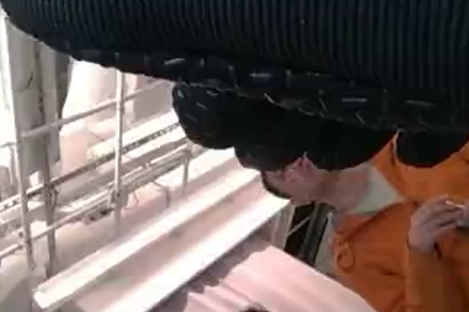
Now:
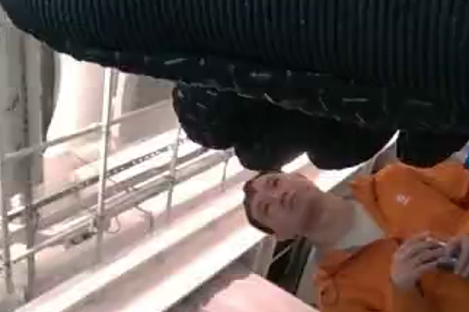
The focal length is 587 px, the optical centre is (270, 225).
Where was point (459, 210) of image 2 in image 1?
out of view
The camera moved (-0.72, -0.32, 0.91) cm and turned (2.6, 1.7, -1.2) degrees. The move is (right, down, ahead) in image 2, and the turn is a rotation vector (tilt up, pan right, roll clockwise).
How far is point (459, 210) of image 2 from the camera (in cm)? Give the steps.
Match in image 1: out of view, so can't triangulate
Depth ≈ 117.5 cm
